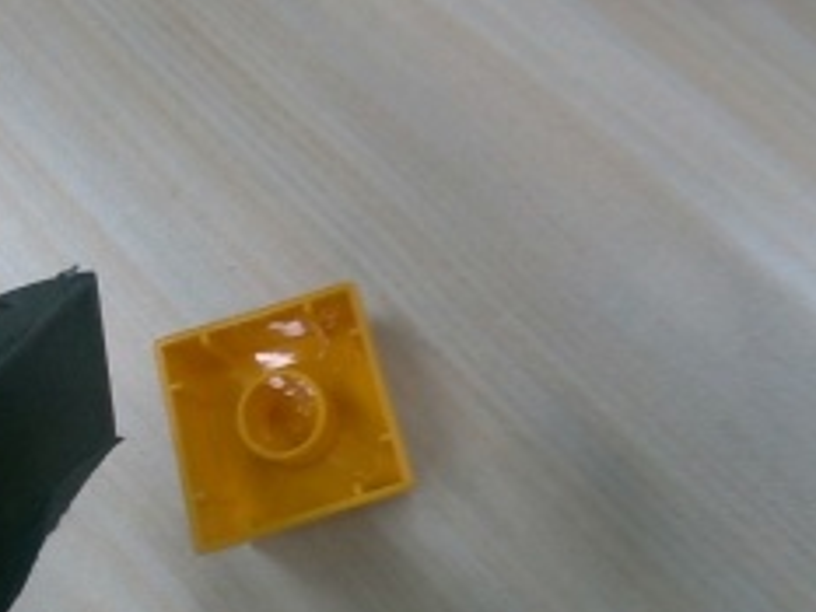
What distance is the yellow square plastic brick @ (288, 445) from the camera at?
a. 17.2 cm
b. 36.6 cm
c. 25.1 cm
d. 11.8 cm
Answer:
d. 11.8 cm
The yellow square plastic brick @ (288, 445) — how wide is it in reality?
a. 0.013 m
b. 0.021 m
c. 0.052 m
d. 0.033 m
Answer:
d. 0.033 m
